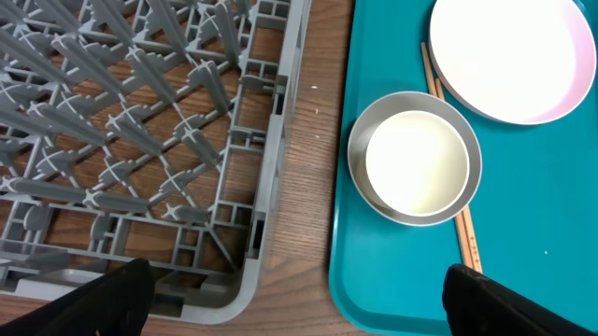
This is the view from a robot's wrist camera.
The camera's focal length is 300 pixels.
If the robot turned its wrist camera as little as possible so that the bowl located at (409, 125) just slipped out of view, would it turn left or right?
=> left
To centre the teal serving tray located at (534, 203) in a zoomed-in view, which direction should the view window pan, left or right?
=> right
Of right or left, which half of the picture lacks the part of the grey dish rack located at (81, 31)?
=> right
